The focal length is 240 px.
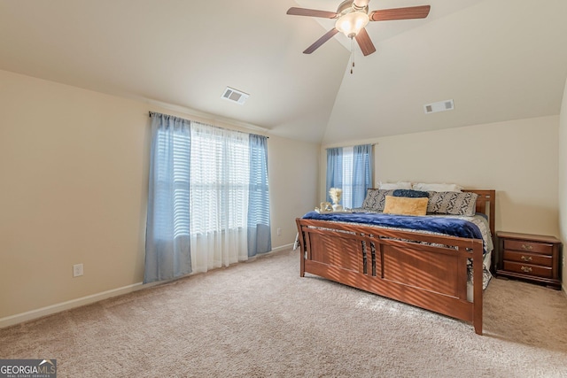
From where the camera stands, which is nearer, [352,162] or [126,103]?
[126,103]

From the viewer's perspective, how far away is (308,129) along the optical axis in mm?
4676

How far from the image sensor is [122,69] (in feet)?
7.96

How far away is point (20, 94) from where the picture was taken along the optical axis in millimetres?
2174

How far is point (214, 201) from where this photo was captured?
3496 mm

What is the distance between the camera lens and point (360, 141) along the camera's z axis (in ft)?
16.2

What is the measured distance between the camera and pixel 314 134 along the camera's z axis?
194 inches

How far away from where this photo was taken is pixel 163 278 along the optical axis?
9.67 ft

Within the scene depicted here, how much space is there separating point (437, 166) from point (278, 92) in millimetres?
2883

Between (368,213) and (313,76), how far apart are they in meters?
2.00

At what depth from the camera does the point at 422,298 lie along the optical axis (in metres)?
2.27

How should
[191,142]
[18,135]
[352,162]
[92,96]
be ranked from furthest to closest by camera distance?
[352,162] > [191,142] > [92,96] > [18,135]

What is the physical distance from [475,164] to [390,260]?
250cm

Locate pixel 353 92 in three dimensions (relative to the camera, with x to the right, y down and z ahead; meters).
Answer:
(1.10, -1.51, 3.82)

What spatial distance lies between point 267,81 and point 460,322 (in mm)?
3251

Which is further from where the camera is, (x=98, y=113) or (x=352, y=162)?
(x=352, y=162)

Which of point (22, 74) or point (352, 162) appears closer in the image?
point (22, 74)

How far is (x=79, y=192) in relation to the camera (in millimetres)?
2455

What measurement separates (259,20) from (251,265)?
10.2ft

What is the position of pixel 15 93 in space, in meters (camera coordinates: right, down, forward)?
(-2.35, -0.84, 2.15)

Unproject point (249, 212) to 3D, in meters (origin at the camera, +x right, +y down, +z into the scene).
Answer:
(-0.55, 0.38, 3.93)

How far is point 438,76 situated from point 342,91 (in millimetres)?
1280

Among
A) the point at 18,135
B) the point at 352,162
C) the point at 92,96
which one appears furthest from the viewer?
the point at 352,162
